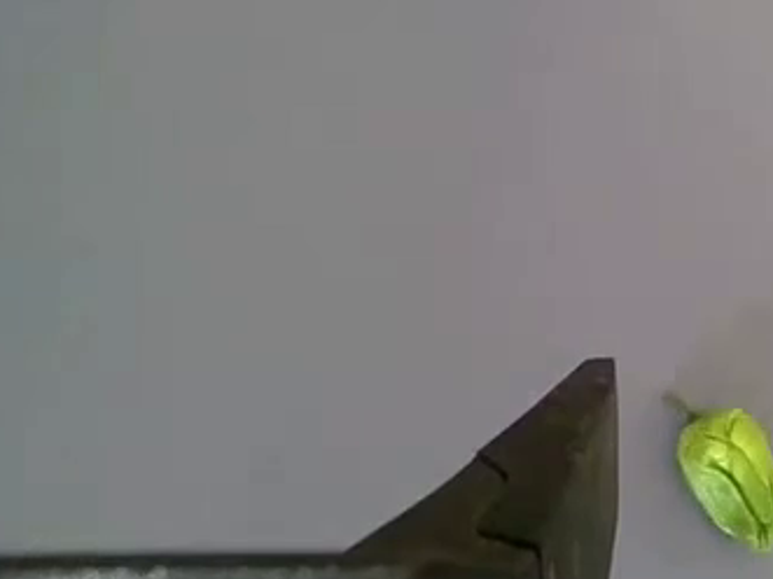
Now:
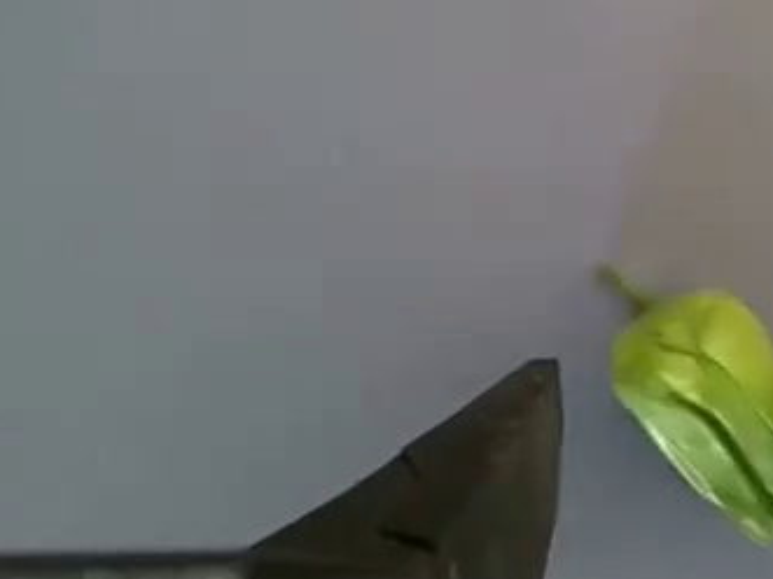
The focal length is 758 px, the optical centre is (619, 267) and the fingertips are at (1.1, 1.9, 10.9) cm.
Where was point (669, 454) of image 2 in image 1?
[704, 501]
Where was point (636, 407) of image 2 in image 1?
[689, 470]
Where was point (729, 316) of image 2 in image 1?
[745, 423]
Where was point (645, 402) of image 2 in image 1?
[696, 466]
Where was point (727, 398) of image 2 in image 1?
[741, 466]
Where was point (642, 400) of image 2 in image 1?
[694, 465]
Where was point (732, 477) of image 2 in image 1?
[741, 510]
